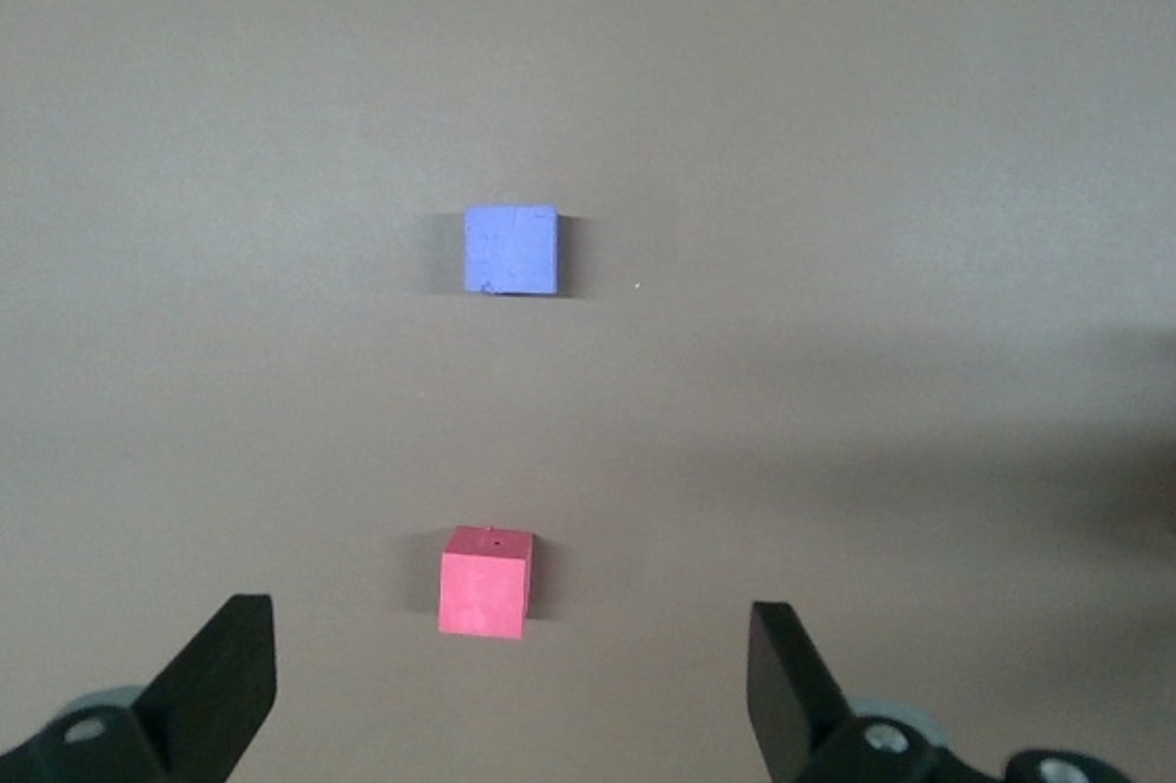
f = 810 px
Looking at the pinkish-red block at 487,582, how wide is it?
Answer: About 2.5in
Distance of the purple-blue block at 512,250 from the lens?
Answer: About 21.5in
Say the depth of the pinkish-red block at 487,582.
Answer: About 22.3in
